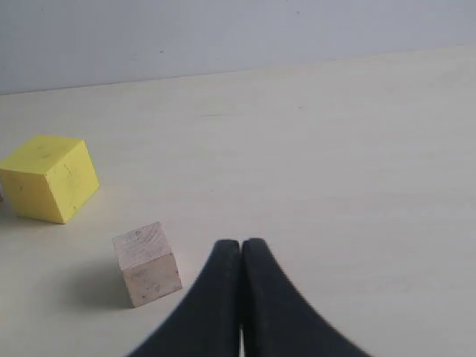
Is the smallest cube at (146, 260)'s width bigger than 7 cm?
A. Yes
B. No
B

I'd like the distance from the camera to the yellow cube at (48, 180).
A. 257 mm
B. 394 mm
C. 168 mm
B

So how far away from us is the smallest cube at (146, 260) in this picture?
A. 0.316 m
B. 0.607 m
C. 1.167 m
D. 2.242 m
A

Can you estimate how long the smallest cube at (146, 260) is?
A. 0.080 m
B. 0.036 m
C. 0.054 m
C

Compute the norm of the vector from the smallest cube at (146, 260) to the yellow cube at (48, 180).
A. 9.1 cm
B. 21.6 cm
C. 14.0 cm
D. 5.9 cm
C

